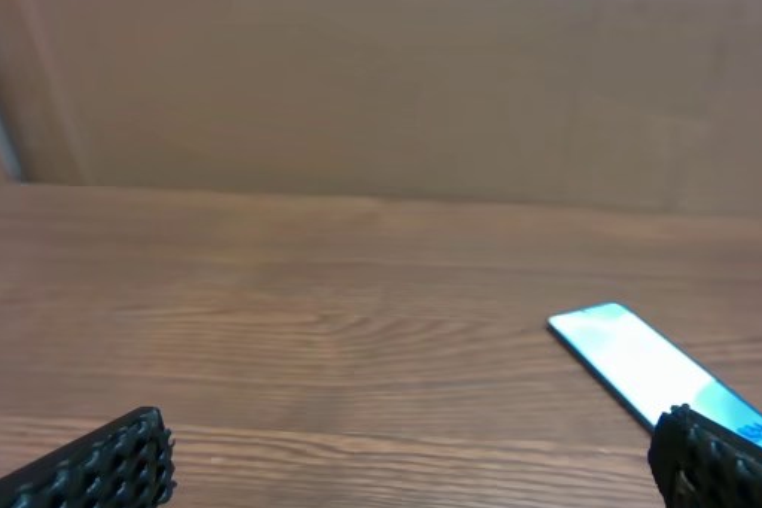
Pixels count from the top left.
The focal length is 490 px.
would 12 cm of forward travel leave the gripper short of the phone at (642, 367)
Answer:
Yes
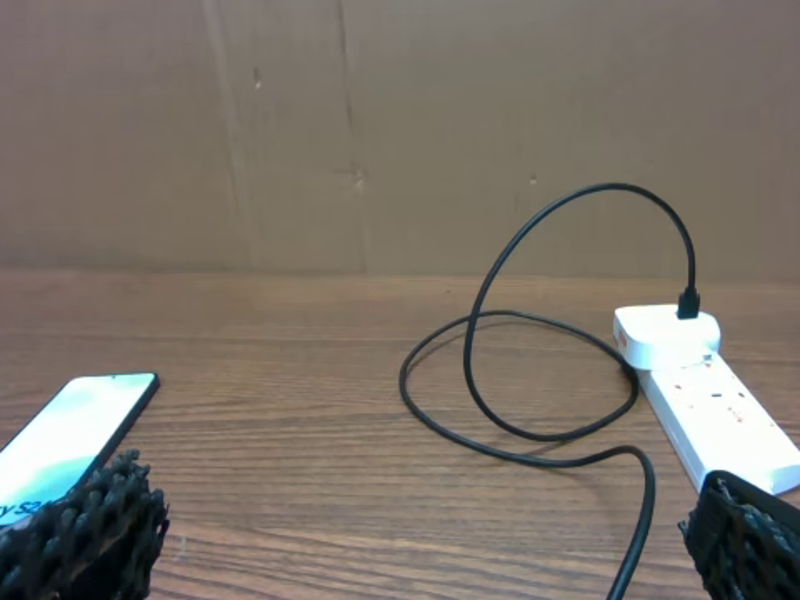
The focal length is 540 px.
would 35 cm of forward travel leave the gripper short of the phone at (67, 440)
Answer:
No
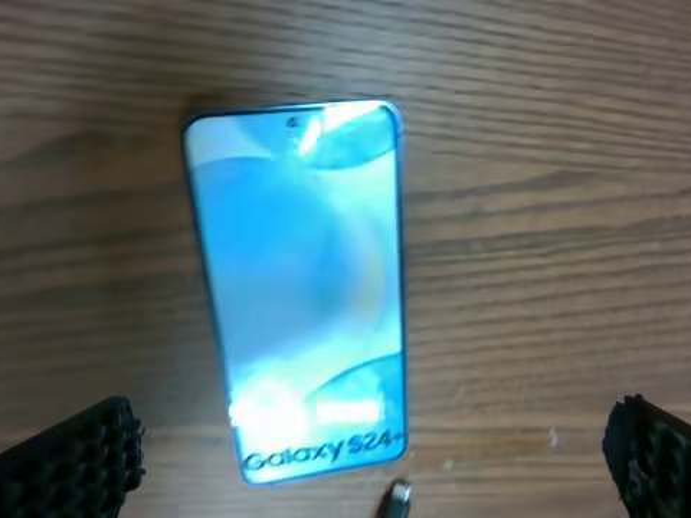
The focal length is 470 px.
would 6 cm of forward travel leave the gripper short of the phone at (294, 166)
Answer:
Yes
